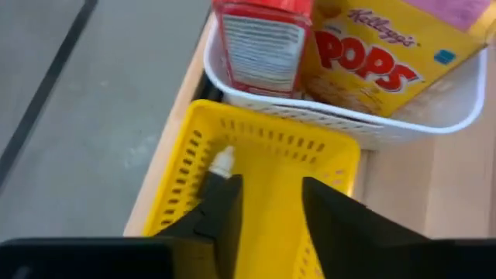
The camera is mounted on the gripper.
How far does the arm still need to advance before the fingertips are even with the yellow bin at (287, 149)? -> Roughly 81 mm
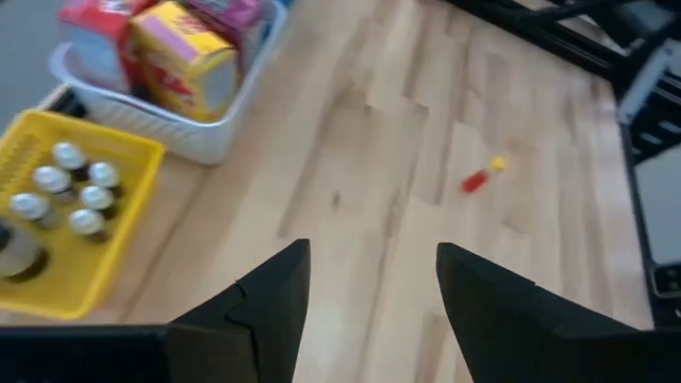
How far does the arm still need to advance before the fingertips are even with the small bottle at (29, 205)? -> Roughly 153 mm
